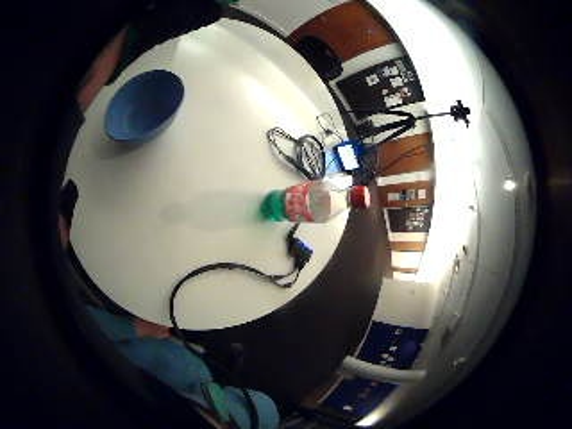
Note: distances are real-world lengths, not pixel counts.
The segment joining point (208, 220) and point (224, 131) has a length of 0.188 metres.
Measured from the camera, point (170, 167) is 0.173 metres away.
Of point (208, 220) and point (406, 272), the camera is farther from point (406, 272).
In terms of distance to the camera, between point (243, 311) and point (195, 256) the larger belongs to point (243, 311).
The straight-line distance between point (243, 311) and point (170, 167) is 0.330 metres.
